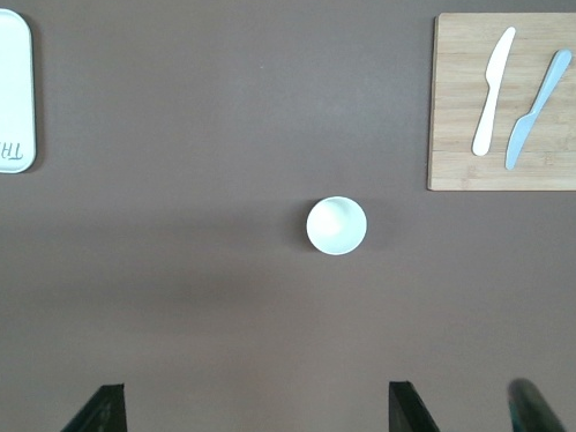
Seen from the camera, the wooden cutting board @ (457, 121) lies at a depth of 62.5 cm.
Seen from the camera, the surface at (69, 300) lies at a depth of 67.4 cm.
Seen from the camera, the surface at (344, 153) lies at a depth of 64.4 cm.
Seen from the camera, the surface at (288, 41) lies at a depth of 62.1 cm.
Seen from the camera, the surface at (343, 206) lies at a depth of 58.2 cm.
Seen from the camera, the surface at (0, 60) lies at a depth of 61.8 cm.
